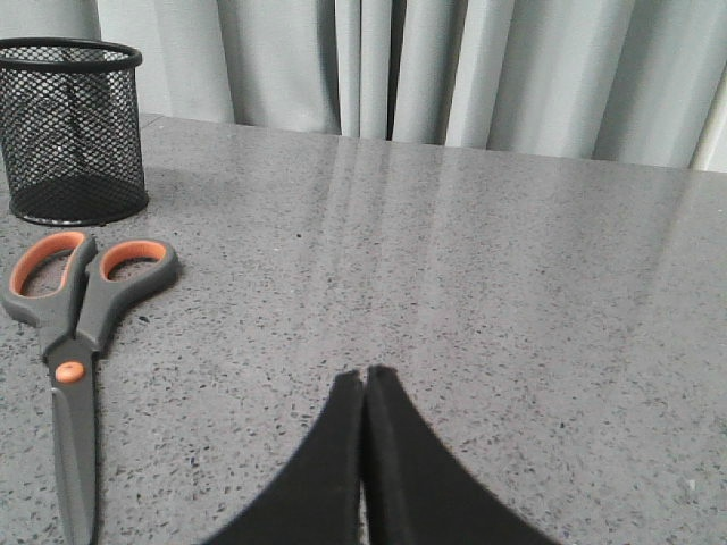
The spot at column 539, row 199 appears at a camera distance of 0.466 m.
Depth-wise, the spot at column 267, row 271 exceeds the spot at column 492, row 462 by 0.109 m.
The spot at column 519, row 123 has a depth from the camera of 0.618 m.
The depth at the spot at column 243, row 493 is 0.182 m.
From the viewpoint of this photo, the spot at column 385, row 103 is 0.603 m away.
Relative to the camera, the spot at column 183, row 134 sits at a depth of 0.534 m.
